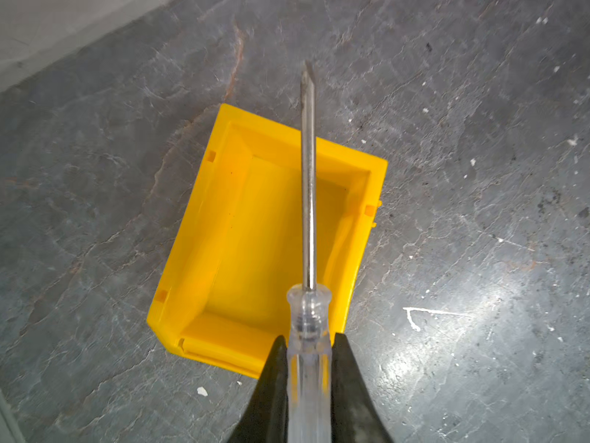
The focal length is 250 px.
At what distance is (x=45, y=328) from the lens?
0.24 m

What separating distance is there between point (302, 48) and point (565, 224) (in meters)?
0.31

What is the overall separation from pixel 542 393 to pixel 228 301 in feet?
1.02

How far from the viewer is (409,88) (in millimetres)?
241

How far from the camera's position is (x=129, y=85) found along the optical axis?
9.79 inches

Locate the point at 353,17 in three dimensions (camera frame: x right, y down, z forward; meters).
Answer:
(0.060, -0.196, 0.246)

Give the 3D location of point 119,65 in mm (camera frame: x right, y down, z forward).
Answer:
(-170, -143, 250)

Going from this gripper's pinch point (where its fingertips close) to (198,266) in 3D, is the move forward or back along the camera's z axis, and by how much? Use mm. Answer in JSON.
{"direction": "forward", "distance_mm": 90}

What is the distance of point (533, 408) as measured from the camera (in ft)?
0.74

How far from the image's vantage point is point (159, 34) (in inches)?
9.85

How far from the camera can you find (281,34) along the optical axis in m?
0.25

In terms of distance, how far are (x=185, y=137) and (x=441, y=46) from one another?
0.896ft

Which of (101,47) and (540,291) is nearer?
(540,291)

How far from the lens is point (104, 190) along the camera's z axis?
24.4 cm

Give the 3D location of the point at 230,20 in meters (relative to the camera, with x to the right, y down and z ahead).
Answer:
(-0.064, -0.189, 0.249)

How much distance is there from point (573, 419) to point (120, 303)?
17.40 inches

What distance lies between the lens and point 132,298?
0.24m

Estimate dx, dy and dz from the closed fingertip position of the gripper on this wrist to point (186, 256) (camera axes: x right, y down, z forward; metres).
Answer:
(-0.075, -0.028, 0.067)

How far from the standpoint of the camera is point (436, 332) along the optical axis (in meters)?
0.23

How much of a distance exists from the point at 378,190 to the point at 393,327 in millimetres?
139

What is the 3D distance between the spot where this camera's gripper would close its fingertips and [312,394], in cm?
2.7

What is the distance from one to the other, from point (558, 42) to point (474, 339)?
0.30m

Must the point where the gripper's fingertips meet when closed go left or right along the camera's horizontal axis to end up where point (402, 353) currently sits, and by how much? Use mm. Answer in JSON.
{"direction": "right", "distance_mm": 96}
